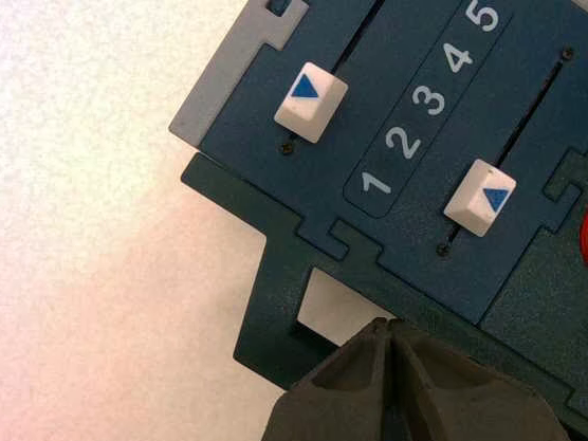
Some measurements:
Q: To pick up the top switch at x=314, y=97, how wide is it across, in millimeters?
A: 14
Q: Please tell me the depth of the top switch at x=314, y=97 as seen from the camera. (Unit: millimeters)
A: 125
